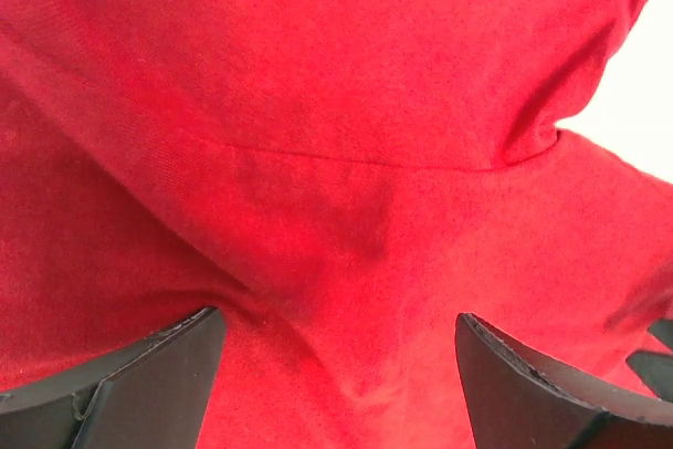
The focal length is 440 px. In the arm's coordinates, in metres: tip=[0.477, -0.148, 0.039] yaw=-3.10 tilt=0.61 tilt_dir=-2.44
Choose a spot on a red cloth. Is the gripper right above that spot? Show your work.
Red cloth: pixel (347, 174)
Where the gripper would land: (322, 303)
Gap right in the picture ≈ 0.013 m
Gap up in the picture ≈ 0.045 m
Picture right, in the arm's axes = (cos(yaw), sin(yaw)) = (cos(-3.10), sin(-3.10)) = (-0.999, -0.042)
Picture up, in the arm's axes = (-sin(yaw), cos(yaw)) = (0.042, -0.999)
Move = gap right * picture right + gap up * picture up = 0.013 * (-0.999, -0.042) + 0.045 * (0.042, -0.999) = (-0.011, -0.046) m
Target = tip + move = (0.477, -0.148) + (-0.011, -0.046) = (0.466, -0.194) m
Length of the move = sqrt((-0.011)^2 + (-0.046)^2) = 0.047 m
Lined up (within 0.02 m)? 0.047 >= 0.02, so no
